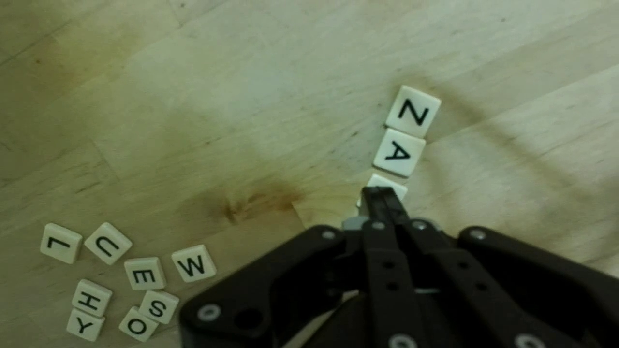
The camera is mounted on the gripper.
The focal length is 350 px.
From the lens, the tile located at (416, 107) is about 16 centimeters away.
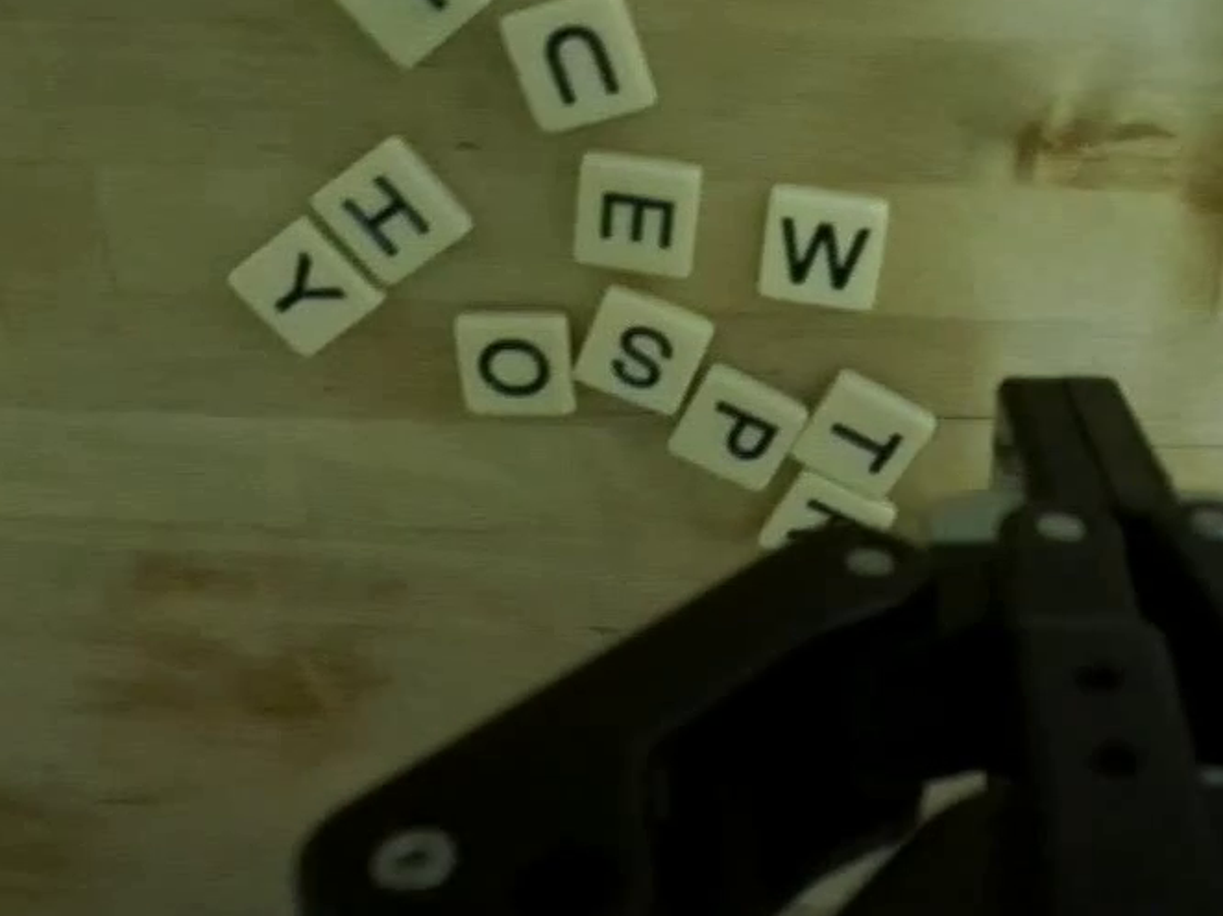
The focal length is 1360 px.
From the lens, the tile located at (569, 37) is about 20 centimeters away.
